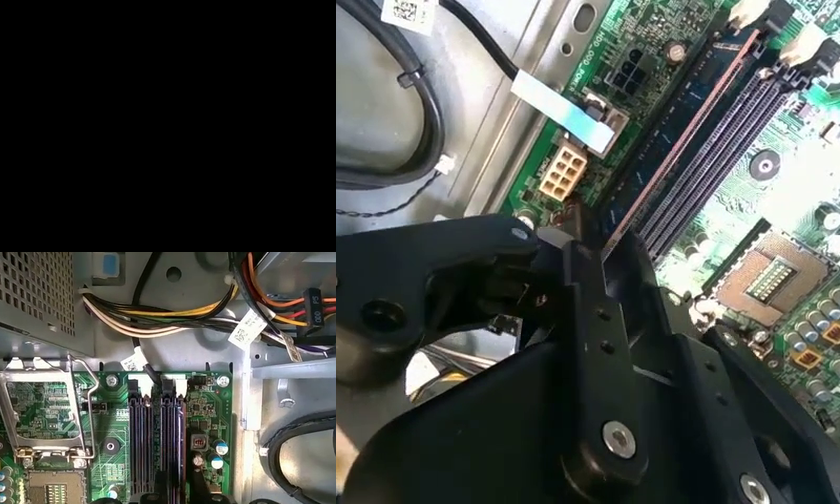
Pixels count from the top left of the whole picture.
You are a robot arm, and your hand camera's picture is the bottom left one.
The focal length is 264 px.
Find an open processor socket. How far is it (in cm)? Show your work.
Position in the image: (53, 494)
Edges: (27, 498), (85, 498)
Span in the image = 85 - 27 = 58 px
Actual span ≈ 3.9 cm
Distance from the camera = focal length × actual span / span in the image = 264 × 3.9 / 58 = 17.8 cm
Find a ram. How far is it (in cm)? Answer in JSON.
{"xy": [179, 444], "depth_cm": 16.2}
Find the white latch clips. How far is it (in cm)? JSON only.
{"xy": [179, 385], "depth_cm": 15.5}
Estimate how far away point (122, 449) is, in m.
0.17
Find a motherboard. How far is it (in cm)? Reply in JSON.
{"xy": [114, 425], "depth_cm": 17.3}
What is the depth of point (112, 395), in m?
0.17
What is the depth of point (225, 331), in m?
0.17
